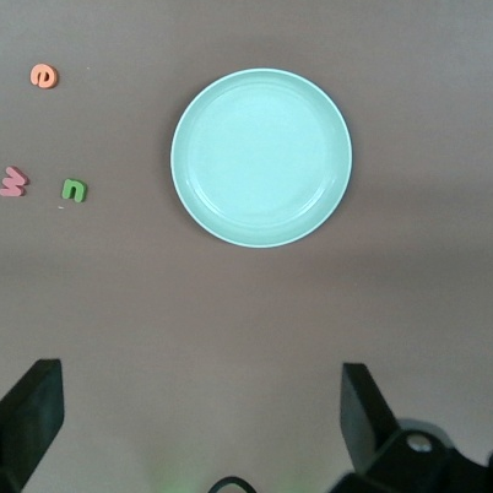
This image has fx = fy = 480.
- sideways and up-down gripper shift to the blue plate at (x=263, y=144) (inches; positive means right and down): 1.7, -3.1
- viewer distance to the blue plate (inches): 21.1
